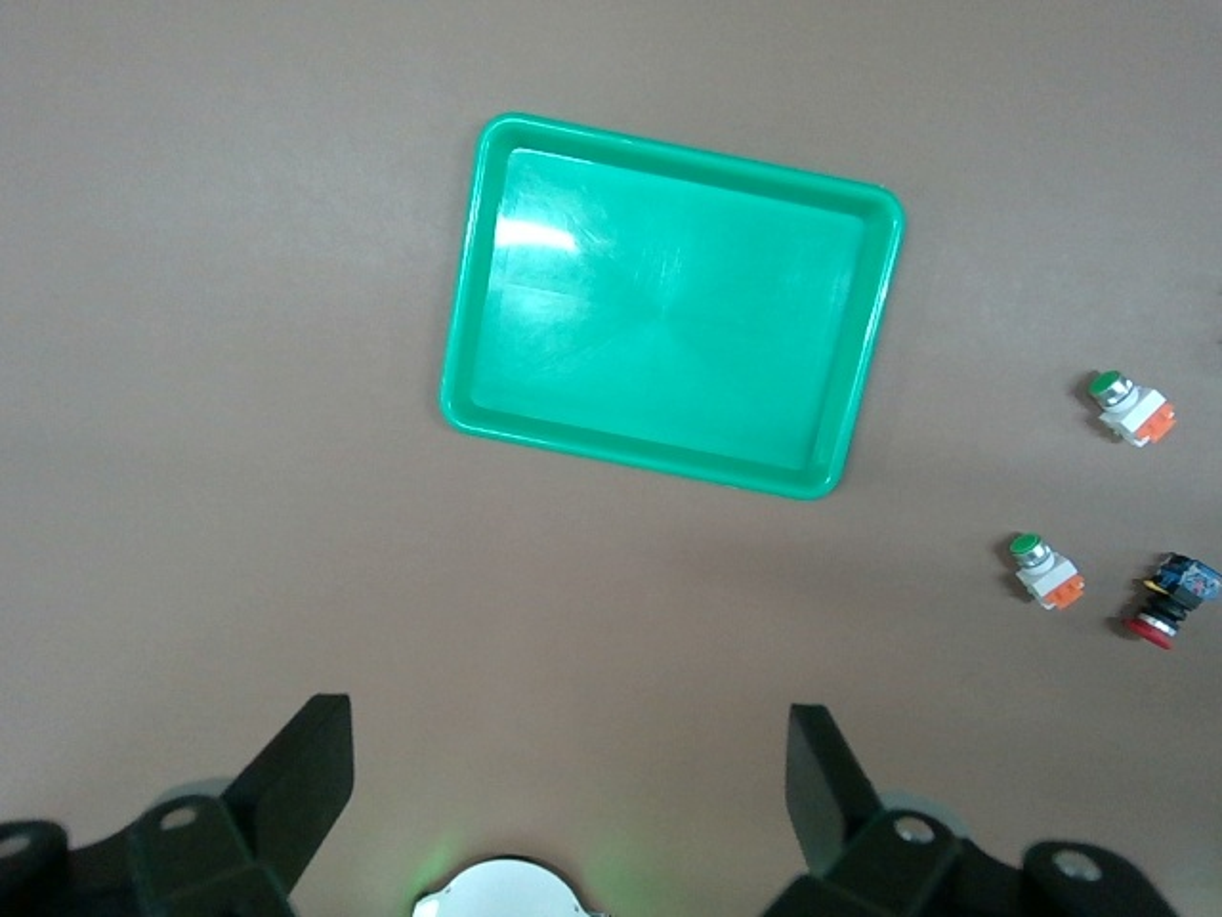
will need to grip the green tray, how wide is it about 13.1 in
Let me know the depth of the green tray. about 24.0 in
